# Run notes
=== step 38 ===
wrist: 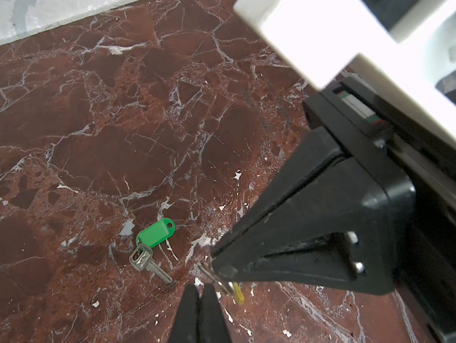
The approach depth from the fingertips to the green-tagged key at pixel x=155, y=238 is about 0.186 m.
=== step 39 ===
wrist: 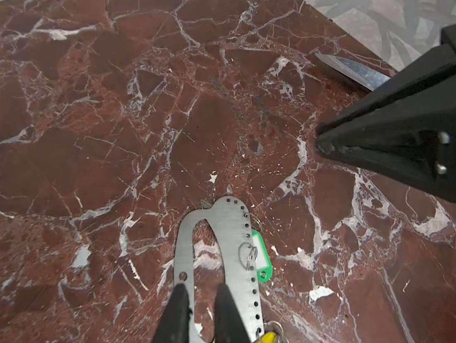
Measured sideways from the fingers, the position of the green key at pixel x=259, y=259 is 0.064 m right.
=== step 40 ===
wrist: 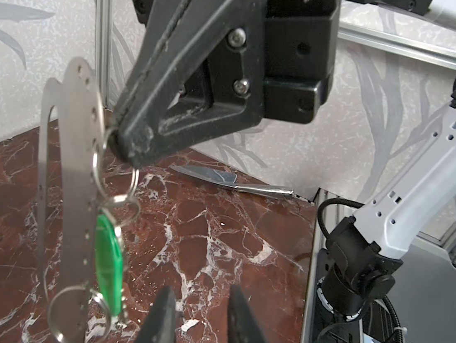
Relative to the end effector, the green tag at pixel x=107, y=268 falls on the left.
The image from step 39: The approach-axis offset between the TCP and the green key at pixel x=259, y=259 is 0.147 m.
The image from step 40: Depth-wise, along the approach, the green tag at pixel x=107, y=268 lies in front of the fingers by 0.007 m.
